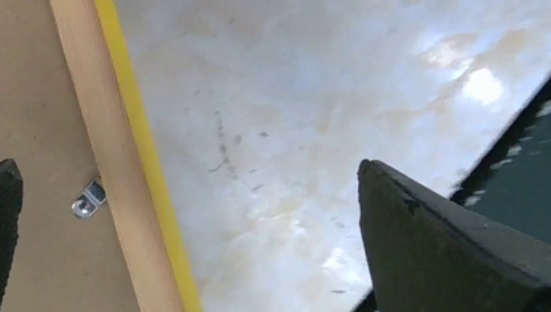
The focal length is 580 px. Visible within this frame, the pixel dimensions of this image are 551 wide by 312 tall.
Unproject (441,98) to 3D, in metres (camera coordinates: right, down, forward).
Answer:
(0.074, -0.027, 0.275)

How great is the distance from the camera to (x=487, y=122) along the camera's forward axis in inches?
11.01

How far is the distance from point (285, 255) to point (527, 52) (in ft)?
0.47

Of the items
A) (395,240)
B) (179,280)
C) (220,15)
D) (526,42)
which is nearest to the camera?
(395,240)

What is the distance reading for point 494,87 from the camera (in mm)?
278

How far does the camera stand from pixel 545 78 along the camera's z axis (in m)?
0.28

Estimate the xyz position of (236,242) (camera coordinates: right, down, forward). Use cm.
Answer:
(-1.9, 3.9, 27.2)

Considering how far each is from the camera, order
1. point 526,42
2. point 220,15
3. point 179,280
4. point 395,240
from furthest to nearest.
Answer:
point 526,42, point 220,15, point 179,280, point 395,240

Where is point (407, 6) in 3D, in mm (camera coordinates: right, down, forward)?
(59, -68, 266)

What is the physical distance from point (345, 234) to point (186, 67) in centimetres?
10.6

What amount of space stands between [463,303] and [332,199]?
0.575 feet

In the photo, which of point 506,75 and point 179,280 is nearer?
point 179,280

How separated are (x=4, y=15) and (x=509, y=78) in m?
0.22

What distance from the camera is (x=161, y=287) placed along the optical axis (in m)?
0.19

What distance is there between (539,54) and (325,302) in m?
0.15

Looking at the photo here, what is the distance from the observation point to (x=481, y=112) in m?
0.28

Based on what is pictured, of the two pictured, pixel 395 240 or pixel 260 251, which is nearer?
pixel 395 240

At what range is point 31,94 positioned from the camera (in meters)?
0.21

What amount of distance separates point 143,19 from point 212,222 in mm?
98

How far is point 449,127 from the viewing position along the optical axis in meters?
0.28

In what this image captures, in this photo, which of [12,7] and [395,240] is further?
[12,7]

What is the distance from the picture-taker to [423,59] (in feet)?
0.89

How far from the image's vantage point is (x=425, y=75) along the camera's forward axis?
10.71 inches
